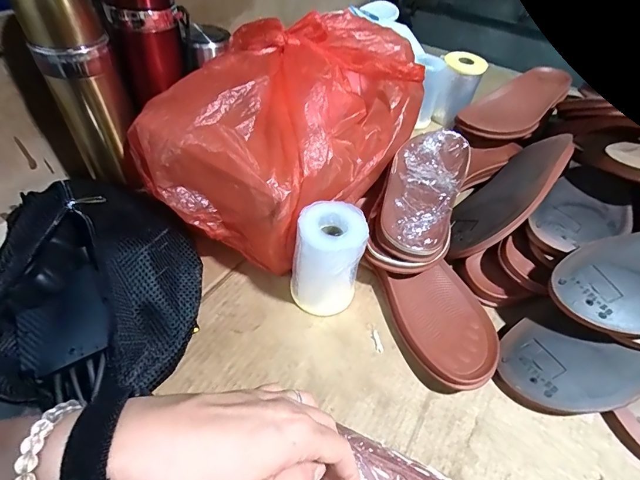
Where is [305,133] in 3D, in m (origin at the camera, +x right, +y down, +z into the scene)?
(-0.014, -0.100, 0.337)

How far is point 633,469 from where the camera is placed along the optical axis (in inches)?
12.02

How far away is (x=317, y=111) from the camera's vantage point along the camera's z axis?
0.337 m

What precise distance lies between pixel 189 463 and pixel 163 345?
157 millimetres

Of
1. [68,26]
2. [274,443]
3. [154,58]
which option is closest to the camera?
[274,443]

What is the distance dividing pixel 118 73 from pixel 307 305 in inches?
12.65

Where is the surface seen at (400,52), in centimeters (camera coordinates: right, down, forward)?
(9.3, -21.6, 41.2)

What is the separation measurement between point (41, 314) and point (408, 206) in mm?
367

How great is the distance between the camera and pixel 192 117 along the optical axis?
32.7 centimetres

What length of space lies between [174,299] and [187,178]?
4.54 inches

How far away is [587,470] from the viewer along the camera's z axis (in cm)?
30.3

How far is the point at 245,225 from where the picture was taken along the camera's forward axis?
1.184 ft

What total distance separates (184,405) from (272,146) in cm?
22.7

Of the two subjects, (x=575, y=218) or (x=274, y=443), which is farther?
(x=575, y=218)

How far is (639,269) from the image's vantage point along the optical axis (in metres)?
0.350

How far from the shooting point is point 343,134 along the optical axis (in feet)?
1.250

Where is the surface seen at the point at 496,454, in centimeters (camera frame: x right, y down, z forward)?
(15.2, 18.4, 30.8)

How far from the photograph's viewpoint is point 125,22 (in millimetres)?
369

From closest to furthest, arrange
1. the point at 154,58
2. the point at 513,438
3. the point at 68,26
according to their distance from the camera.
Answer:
the point at 513,438, the point at 68,26, the point at 154,58

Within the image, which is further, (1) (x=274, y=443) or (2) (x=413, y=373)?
(2) (x=413, y=373)

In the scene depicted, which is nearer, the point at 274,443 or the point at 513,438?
the point at 274,443

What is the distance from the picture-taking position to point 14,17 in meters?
0.353

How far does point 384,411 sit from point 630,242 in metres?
0.305
